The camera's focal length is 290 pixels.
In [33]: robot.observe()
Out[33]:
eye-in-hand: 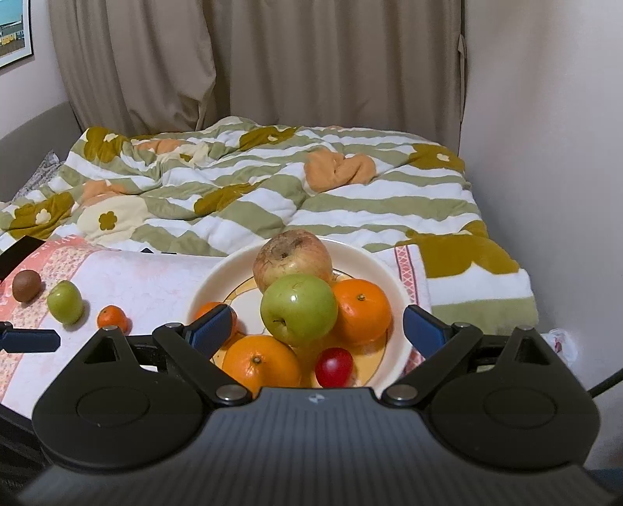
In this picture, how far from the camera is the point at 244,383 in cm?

Around 17.4 cm.

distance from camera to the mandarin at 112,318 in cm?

Around 23.8 cm.

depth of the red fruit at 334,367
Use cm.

Around 20.1 cm.

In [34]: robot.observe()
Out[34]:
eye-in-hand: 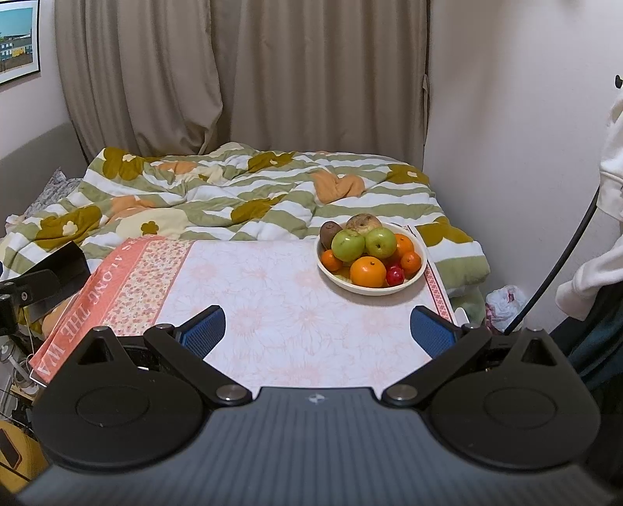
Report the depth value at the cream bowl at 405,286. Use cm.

Around 42.7 cm.

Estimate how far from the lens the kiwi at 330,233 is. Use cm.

Around 49.5 cm.

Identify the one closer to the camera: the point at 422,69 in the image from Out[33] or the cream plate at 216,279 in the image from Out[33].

The cream plate at 216,279 in the image from Out[33].

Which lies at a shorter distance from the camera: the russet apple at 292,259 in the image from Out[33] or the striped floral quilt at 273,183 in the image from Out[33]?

The russet apple.

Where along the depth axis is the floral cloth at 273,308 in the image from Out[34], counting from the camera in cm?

Around 43.6 cm.

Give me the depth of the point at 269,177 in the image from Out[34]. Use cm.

Around 122.3 cm.

